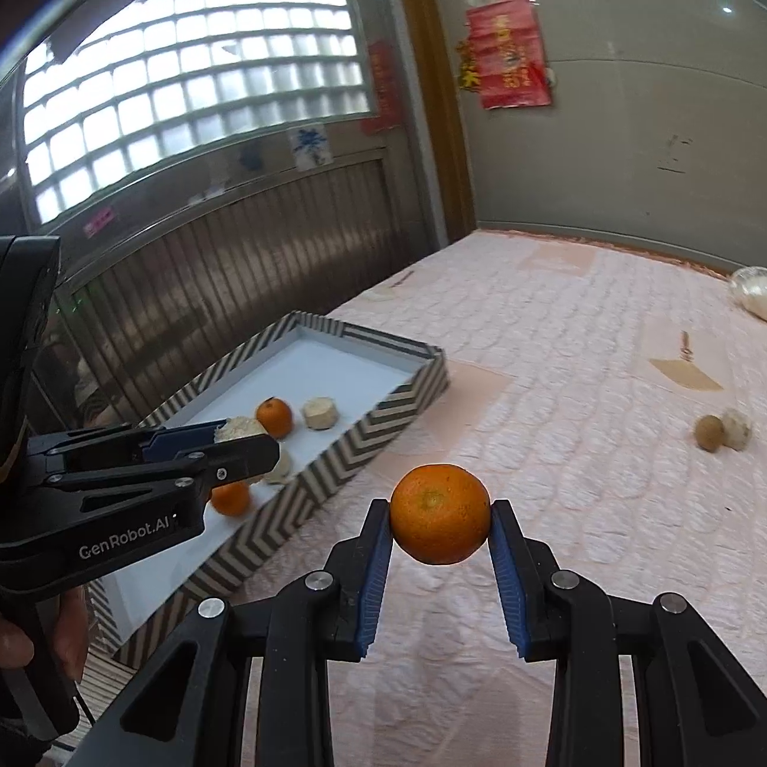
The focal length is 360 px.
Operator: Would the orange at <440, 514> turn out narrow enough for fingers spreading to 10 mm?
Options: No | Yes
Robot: No
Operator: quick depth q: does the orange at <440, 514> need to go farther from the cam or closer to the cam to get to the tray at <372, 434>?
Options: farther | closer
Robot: farther
